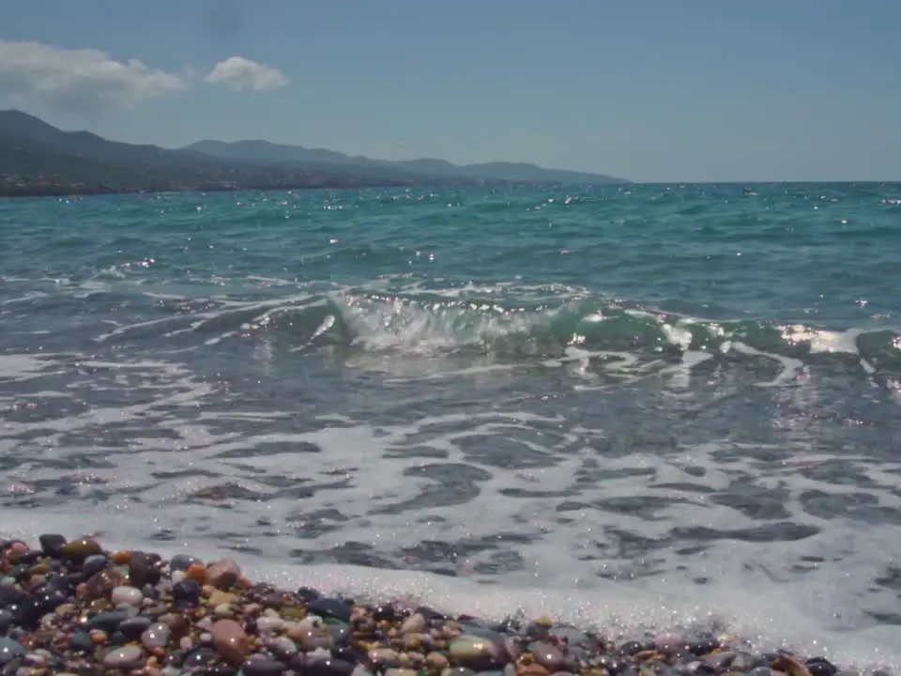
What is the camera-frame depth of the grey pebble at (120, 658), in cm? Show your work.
Opposite edges: (103, 656), (143, 656)
Physical span across the line of sight ≈ 11.4 cm
Apparent span = 143 - 103 = 40 px
Focal length ≈ 930 px
Distance = focal length * physical span / apparent span = 930 * 11.4 / 40 = 265.1 cm
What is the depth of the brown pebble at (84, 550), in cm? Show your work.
Opposite edges: (64, 558), (97, 542)
Physical span across the line of sight ≈ 13.5 cm
Apparent span = sqrt((97 - 64)^2 + (558 - 542)^2) = 37 px
Distance = focal length * physical span / apparent span = 930 * 13.5 / 37 = 339.3 cm
